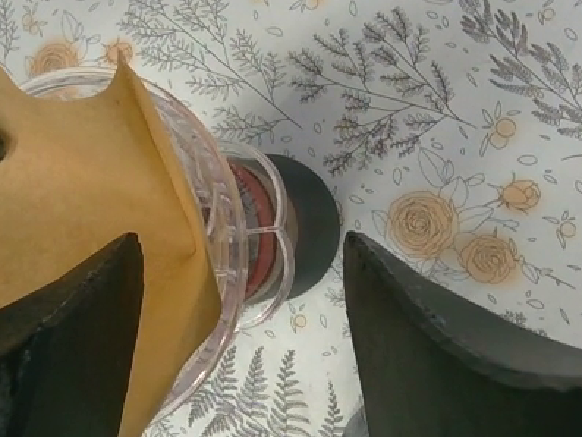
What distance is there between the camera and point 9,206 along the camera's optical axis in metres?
0.160

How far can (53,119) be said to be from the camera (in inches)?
5.85

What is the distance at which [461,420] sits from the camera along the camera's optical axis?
7.1 centimetres

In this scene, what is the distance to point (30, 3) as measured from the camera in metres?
0.408

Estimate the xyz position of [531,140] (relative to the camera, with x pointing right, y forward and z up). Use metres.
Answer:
(0.133, 0.326, 0.044)

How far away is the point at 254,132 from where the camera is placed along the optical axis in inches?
14.40

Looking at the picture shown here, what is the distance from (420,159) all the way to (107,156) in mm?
228

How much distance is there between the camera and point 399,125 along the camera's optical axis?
1.127 feet

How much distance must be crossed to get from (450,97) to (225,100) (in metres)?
0.140

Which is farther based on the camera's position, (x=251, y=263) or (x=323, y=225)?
(x=323, y=225)

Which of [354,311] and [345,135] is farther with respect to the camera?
[345,135]

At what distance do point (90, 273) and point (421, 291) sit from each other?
0.062m

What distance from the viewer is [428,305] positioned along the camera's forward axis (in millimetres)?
96

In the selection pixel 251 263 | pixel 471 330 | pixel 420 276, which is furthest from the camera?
pixel 251 263

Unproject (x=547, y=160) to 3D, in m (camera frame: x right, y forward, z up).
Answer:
(0.141, 0.325, 0.032)

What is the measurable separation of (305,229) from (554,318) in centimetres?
14.3

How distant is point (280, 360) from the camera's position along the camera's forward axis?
1.189 feet

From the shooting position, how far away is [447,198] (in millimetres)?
338

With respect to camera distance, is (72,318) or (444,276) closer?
(72,318)

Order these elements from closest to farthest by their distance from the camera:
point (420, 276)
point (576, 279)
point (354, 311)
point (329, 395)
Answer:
point (420, 276) → point (354, 311) → point (576, 279) → point (329, 395)

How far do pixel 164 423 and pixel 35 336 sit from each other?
0.329m

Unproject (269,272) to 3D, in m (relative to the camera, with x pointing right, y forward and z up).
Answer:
(-0.010, 0.247, -0.022)

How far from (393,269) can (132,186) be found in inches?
2.98
